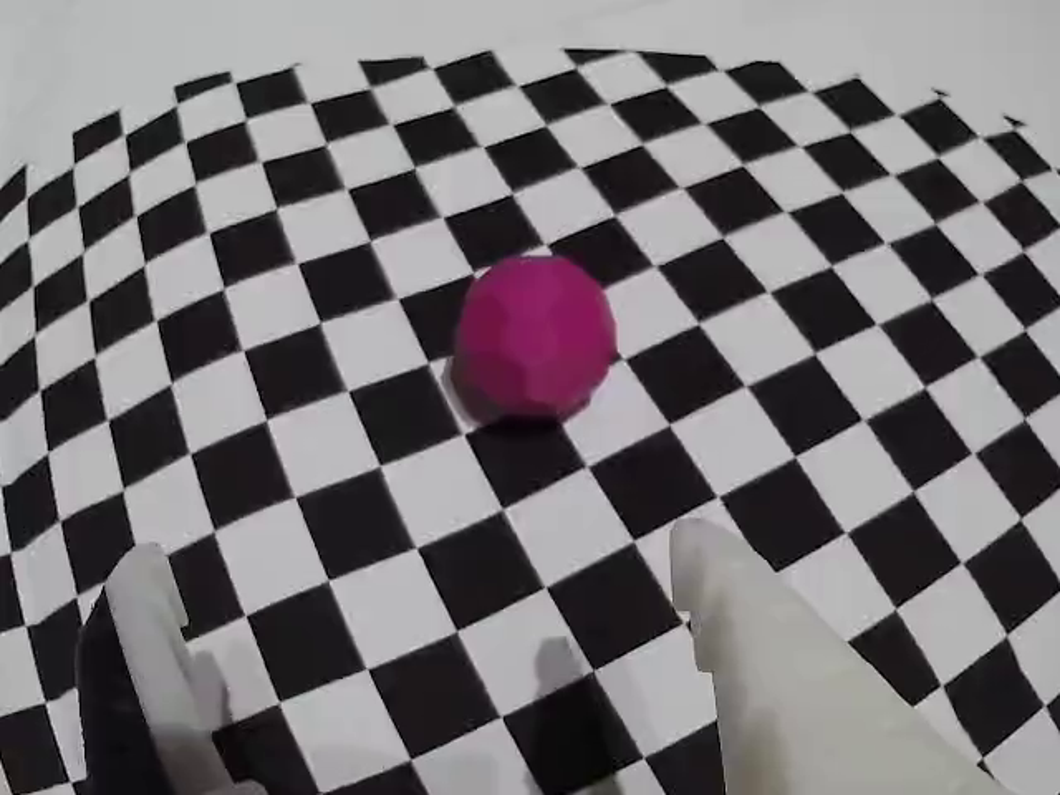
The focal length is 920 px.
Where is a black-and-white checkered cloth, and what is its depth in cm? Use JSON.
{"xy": [424, 592], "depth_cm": 17.7}
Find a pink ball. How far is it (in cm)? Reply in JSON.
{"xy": [535, 332], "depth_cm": 17.6}
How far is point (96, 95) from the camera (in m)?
0.254
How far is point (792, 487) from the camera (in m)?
0.190
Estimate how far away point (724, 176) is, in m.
0.239
